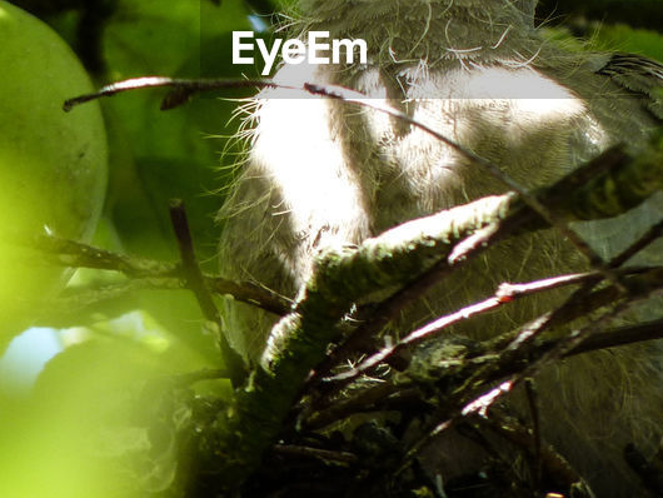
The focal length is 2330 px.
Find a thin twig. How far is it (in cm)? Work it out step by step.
Pixel: (202, 289)
Endpoints: (170, 204), (239, 382)
Size in the image = √((239 - 170)² + (382 - 204)²) = 191 px
True size ≈ 2.8 cm
Distance = focal length × true size / size in the image = 2330 × 2.8 / 191 = 34.2 cm
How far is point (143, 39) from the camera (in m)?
0.477
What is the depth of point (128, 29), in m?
0.477
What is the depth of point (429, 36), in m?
0.465
